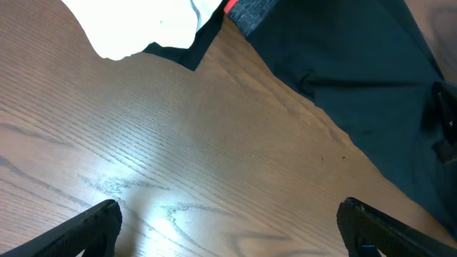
Direction to move the gripper sideways, away from the dark cloth at <188, 57>: right.
As seen in the photo, from the gripper the white garment at <124, 24> is off to the left.
Gripper direction (vertical, image) to get closer to the white garment at <124, 24>: up.
